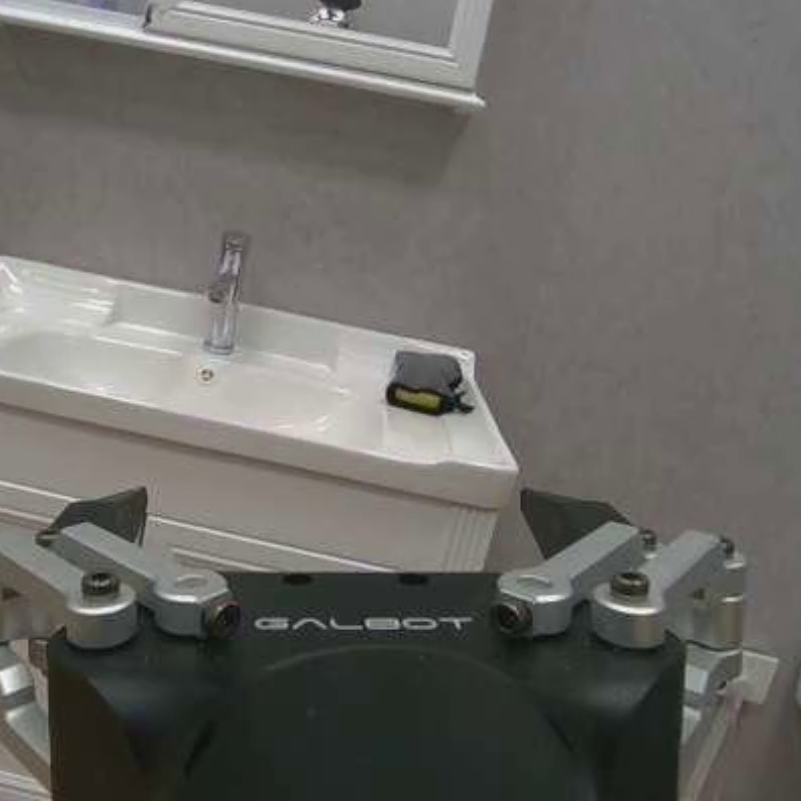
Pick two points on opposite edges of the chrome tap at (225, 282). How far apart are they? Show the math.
Physical size: about 19.3 cm
Edge pixels: (216, 354), (233, 232)
Size in the image = sqrt((233 - 216)^2 + (354 - 232)^2) = 123 px
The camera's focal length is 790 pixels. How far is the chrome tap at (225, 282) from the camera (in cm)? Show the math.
Distance = focal length * physical size / size in the image = 790 * 19.3 / 123 = 124.0 cm
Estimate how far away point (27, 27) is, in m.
1.24
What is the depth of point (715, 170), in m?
1.18
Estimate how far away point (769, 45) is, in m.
1.14
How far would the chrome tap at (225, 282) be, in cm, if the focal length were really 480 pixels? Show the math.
Distance = focal length * physical size / size in the image = 480 * 19.3 / 123 = 75.3 cm
